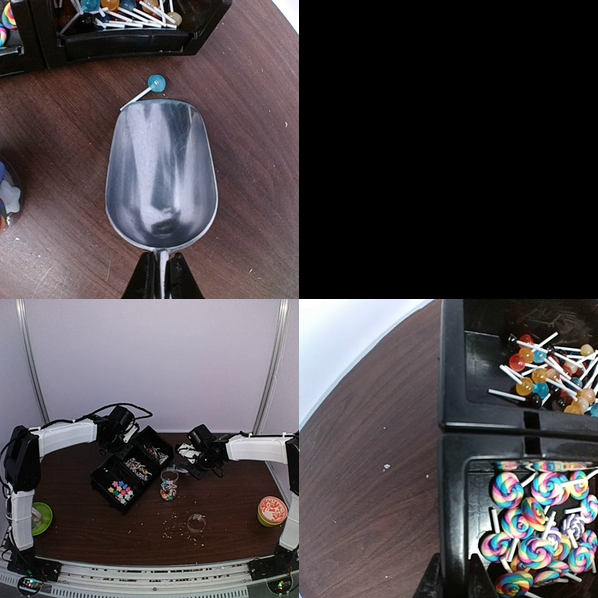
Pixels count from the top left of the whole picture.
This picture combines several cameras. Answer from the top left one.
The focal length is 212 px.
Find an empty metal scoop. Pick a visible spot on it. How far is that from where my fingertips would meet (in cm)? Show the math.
Where the fingertips would meet: pixel (162, 261), depth ~ 9.2 cm
Empty metal scoop: pixel (161, 169), depth ~ 12.8 cm
Forward = object depth - fingertip depth = 12.8 - 9.2 = 3.6 cm
Right of the fingertips ~ 0.0 cm
Down from the fingertips ~ -4.2 cm
Total distance = sqrt(forward**2 + right**2 + down**2) = sqrt(3.6**2 + 0.0**2 + (-4.2)**2) = 5.5 cm
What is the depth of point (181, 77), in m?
0.177
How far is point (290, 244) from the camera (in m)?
0.213
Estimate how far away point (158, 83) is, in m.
0.161
